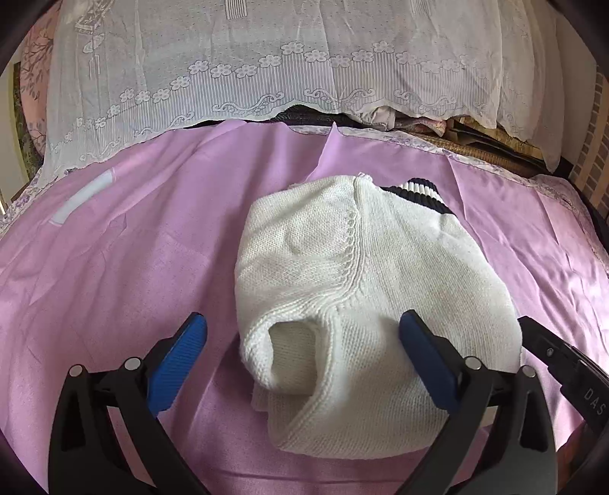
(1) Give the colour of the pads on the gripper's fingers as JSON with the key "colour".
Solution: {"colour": "blue"}
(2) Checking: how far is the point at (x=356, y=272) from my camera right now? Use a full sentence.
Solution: Along the camera's viewing axis, the point at (x=356, y=272) is 13.3 cm out.
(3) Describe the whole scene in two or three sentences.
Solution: A folded white knitted garment with a black-and-white striped edge lies on a purple cloth. Behind it hangs a white lace-like curtain with a floral border, with some folded fabrics partly visible beneath it. The dark jaws of a gripper with blue pads reach in from the bottom of the view.
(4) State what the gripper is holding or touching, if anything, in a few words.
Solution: Possibly touching the knitted garment; not clearly gripping it.
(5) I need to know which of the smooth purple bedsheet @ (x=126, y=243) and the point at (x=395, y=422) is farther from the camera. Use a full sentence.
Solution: From the camera's viewpoint, the farther of the smooth purple bedsheet @ (x=126, y=243) and the point at (x=395, y=422) is the smooth purple bedsheet @ (x=126, y=243).
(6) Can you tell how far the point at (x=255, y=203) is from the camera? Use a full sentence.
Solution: Relative to the camera, the point at (x=255, y=203) sits at a depth of 20.2 cm.
